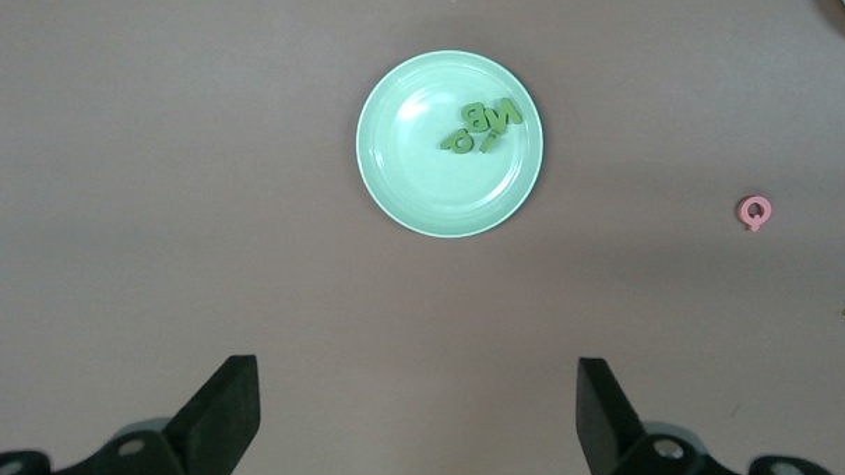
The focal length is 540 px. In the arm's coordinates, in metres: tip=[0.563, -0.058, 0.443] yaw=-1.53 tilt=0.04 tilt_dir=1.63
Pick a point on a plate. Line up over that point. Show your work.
Plate: pixel (442, 192)
Spot straight below the gripper: (458, 204)
Offset right in the picture ≈ -0.017 m
Offset up in the picture ≈ 0.014 m
Picture right, in the arm's axes = (cos(yaw), sin(yaw)) = (cos(-1.53), sin(-1.53)) = (0.041, -0.999)
Picture up, in the arm's axes = (-sin(yaw), cos(yaw)) = (0.999, 0.041)
Move = offset right × picture right + offset up × picture up = -0.017 × (0.041, -0.999) + 0.014 × (0.999, 0.041) = (0.013, 0.018) m
Goal = tip + move = (0.563, -0.058) + (0.013, 0.018) = (0.576, -0.040) m
Length of the move = √(0.013² + 0.018²) = 0.022 m
Lined up before the move (within 0.02 m)? 0.022 ≥ 0.02, so no
